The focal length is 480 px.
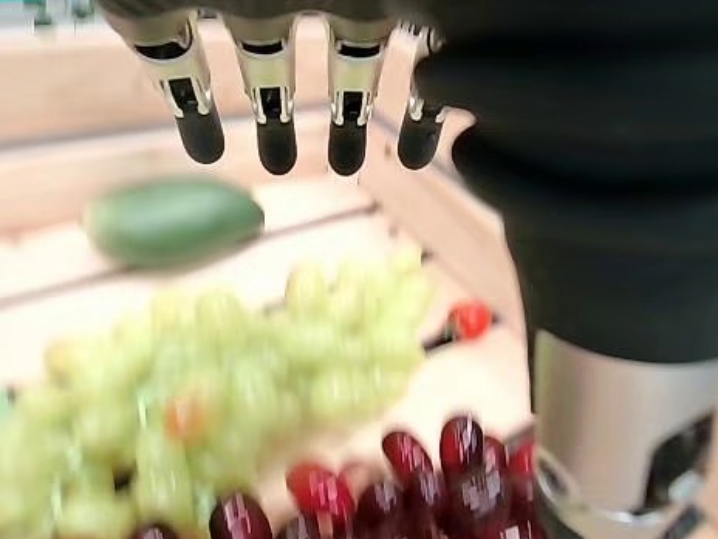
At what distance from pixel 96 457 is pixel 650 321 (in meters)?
0.209

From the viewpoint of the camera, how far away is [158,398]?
0.675 ft

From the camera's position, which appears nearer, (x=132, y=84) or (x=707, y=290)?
(x=707, y=290)

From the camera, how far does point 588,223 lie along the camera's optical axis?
2.44 inches

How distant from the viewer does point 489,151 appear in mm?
68

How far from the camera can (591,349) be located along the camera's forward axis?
7.4cm

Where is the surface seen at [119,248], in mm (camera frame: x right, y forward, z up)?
(-153, 307, 13)

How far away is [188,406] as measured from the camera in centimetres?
20.2

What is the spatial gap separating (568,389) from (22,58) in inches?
13.38

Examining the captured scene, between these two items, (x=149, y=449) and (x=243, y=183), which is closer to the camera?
(x=149, y=449)

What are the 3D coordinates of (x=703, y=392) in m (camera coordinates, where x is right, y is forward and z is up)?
(0.052, 0.074, -0.019)

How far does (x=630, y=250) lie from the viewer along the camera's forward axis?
0.204 feet

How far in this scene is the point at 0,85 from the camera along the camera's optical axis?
289 mm

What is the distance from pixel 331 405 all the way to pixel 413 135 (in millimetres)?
128

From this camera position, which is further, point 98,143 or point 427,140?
point 98,143

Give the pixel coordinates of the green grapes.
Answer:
[211,395]

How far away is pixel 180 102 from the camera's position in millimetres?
137

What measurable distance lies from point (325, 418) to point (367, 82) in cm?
15.2
